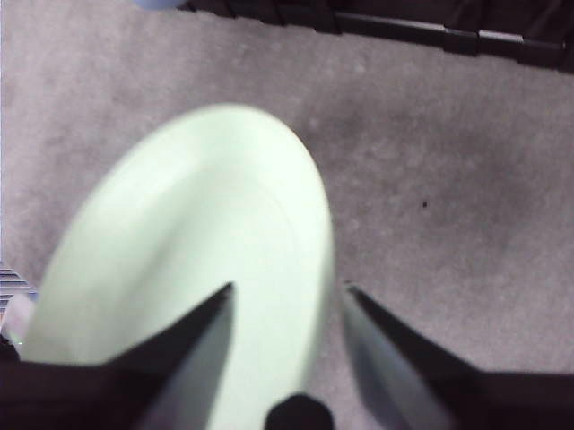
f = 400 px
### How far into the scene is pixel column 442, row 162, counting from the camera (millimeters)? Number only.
293

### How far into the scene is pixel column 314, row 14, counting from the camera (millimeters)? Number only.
328

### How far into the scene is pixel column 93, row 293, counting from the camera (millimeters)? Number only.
250

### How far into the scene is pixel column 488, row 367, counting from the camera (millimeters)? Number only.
268

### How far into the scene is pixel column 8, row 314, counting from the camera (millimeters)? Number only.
505

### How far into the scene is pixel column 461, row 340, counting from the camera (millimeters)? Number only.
277

